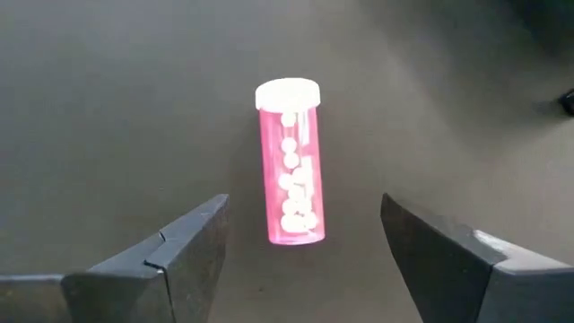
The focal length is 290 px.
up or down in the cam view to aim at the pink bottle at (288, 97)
up
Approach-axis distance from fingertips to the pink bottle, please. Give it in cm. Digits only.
2.5
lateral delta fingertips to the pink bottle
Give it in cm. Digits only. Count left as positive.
1.0
